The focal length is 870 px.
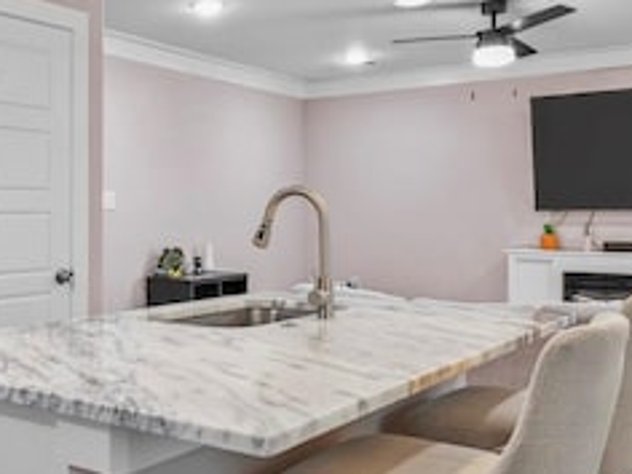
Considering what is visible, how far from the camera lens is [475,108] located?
7.34m

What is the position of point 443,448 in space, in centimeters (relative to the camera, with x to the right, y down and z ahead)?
(24, 43, 189)

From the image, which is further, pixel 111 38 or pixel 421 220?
pixel 421 220

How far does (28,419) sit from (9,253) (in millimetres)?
2099

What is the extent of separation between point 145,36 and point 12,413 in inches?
181

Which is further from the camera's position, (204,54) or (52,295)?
(204,54)

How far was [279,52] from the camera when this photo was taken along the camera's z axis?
642cm

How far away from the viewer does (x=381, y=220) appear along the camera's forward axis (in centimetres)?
768

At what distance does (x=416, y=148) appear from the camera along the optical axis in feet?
24.7

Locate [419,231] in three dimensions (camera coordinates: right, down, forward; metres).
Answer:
(0.79, -0.05, 7.54)

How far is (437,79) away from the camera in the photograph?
7.42m

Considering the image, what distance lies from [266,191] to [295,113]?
866 millimetres

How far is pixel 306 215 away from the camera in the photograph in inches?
306

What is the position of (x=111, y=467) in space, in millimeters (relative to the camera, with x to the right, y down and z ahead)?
(-315, 354, 1309)

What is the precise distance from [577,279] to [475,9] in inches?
94.5

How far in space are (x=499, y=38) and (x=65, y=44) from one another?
235 cm

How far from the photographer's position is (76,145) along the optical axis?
12.1 ft

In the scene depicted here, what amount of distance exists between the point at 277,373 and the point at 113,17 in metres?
4.00

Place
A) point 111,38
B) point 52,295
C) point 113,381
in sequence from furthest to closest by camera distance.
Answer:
point 111,38, point 52,295, point 113,381

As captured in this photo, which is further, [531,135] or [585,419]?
[531,135]

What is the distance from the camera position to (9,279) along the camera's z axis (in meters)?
3.35

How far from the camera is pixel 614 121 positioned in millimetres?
6808

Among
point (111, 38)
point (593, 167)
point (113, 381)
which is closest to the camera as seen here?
point (113, 381)
